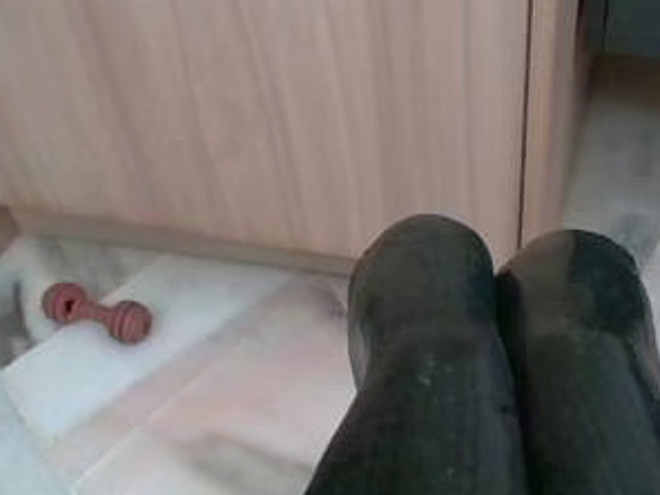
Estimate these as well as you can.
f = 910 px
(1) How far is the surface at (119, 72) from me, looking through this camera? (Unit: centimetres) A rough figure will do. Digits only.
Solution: 74
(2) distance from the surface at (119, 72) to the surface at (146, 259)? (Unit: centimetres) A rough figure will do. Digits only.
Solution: 27
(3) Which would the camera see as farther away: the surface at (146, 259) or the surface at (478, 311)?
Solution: surface at (146, 259)
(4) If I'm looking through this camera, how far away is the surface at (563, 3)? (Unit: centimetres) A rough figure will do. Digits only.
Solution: 61
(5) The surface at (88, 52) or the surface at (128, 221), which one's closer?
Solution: surface at (88, 52)
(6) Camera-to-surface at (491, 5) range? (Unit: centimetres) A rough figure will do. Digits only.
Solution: 58
